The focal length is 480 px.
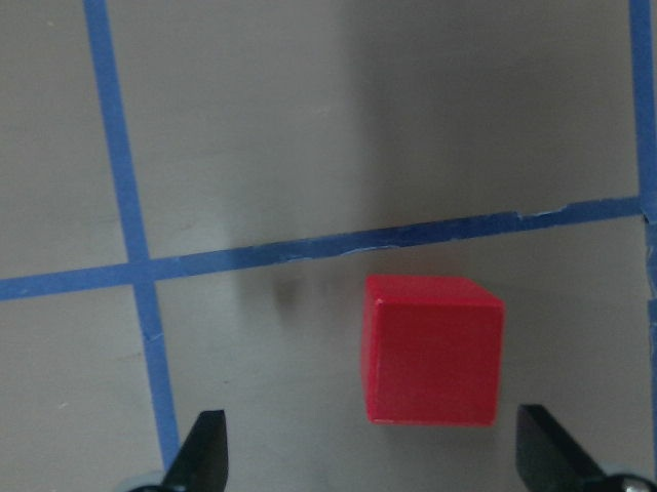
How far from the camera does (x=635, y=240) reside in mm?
220

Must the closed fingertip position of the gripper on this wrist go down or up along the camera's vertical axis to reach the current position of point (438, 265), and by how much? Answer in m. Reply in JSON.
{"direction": "up", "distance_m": 0.049}

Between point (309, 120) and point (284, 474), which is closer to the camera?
point (309, 120)

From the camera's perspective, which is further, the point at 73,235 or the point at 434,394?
the point at 73,235

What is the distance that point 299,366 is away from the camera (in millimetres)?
224

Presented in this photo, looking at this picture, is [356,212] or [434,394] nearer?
[434,394]

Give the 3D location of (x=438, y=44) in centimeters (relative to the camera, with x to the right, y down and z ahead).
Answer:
(4.7, -8.9, 20.7)

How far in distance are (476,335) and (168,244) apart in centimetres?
13.8

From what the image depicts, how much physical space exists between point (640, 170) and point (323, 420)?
0.186m

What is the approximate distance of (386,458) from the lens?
0.231m

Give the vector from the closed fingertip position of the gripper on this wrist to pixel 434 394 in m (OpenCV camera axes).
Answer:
(0.026, -0.004, 0.015)

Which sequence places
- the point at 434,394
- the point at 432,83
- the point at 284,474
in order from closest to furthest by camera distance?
the point at 434,394
the point at 432,83
the point at 284,474

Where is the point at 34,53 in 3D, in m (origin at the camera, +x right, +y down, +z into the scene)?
(-0.128, -0.084, 0.205)

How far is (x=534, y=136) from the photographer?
0.212 metres

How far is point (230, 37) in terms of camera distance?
205 mm

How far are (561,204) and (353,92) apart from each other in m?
0.107

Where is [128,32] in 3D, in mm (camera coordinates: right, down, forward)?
(-87, -93, 204)

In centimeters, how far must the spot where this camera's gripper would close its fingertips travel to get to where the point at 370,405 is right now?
1.8

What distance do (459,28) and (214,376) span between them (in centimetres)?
19.2

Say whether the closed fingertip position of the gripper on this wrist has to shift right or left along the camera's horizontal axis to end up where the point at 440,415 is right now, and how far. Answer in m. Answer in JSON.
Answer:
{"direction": "right", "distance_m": 0.028}

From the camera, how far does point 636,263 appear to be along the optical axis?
221 millimetres

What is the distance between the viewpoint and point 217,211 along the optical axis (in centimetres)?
21.4

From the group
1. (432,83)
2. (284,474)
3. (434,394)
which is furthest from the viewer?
(284,474)

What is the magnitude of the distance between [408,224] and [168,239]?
0.109 metres

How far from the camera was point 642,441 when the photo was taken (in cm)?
23.2

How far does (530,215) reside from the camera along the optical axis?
21.7 cm

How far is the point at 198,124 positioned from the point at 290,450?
158 mm
